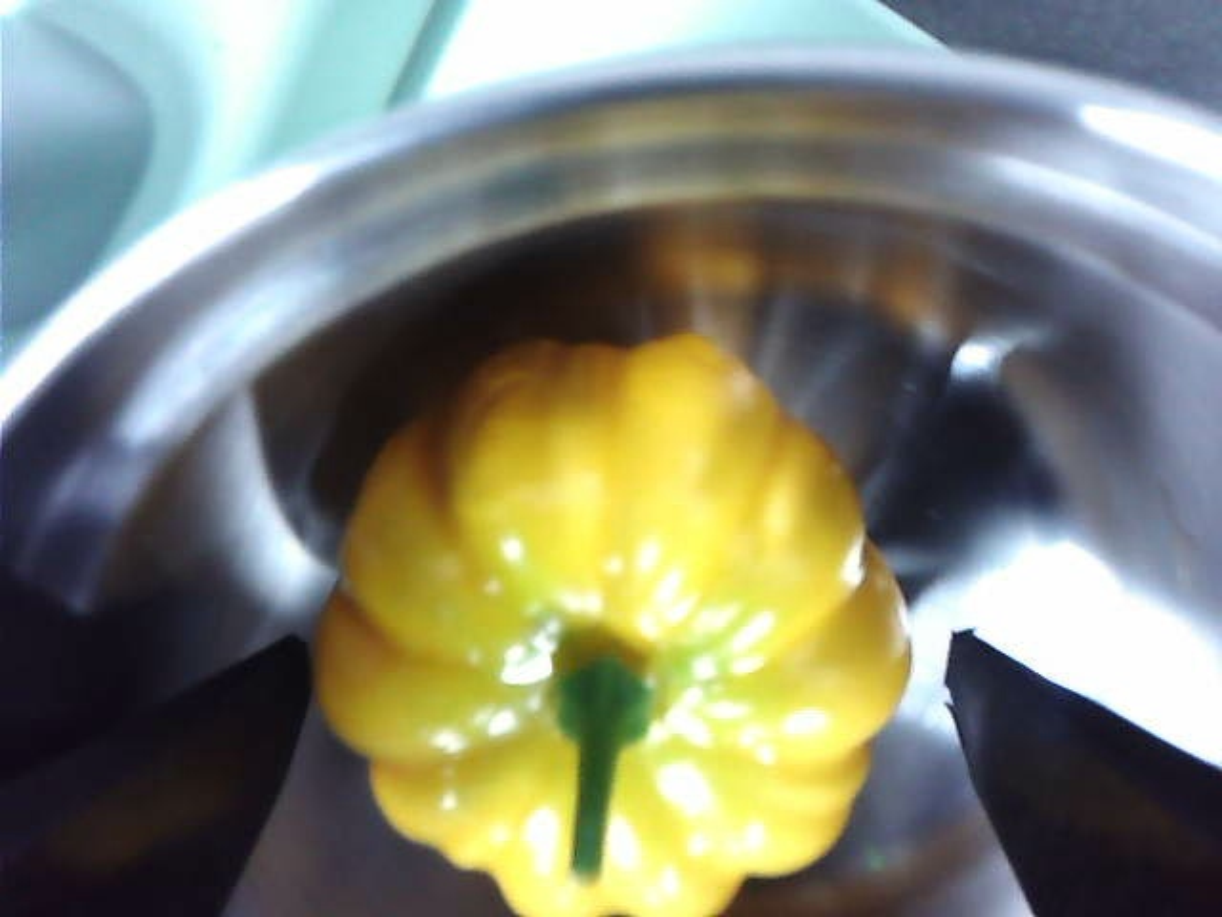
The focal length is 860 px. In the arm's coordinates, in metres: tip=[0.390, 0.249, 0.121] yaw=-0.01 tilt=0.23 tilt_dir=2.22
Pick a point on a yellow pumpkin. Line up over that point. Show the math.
Yellow pumpkin: pixel (611, 554)
Where the gripper would land: (633, 662)
Gap right in the picture ≈ 0.001 m
Gap up in the picture ≈ 0.025 m
Picture right, in the arm's axes = (cos(yaw), sin(yaw)) = (cos(-0.01), sin(-0.01)) = (1.000, -0.010)
Picture up, in the arm's axes = (-sin(yaw), cos(yaw)) = (0.010, 1.000)
Move = gap right × picture right + gap up × picture up = 0.001 × (1.000, -0.010) + 0.025 × (0.010, 1.000) = (0.001, 0.025) m
New position = tip + move = (0.390, 0.249) + (0.001, 0.025) = (0.391, 0.274) m
Length of the move = √(0.001² + 0.025²) = 0.025 m
Lined up already (within 0.02 m)? 0.025 ≥ 0.02, so no
